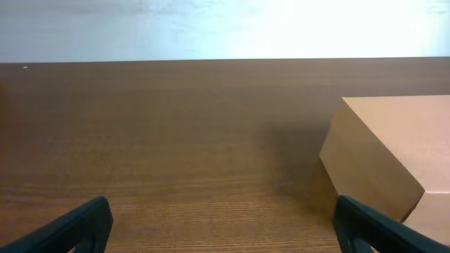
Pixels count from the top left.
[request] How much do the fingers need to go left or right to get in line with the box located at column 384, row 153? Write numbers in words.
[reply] six inches to the right
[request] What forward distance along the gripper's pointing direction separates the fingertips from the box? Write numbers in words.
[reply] four inches
